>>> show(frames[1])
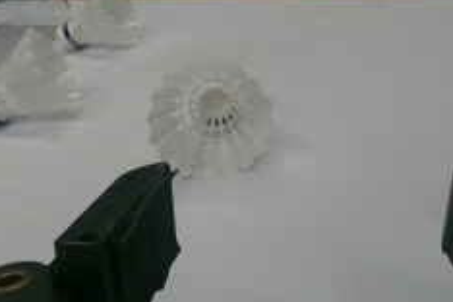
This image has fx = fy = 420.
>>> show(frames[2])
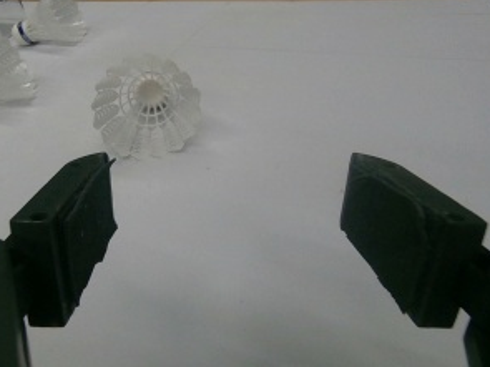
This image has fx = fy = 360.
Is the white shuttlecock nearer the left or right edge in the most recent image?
left

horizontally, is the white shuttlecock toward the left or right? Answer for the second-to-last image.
left

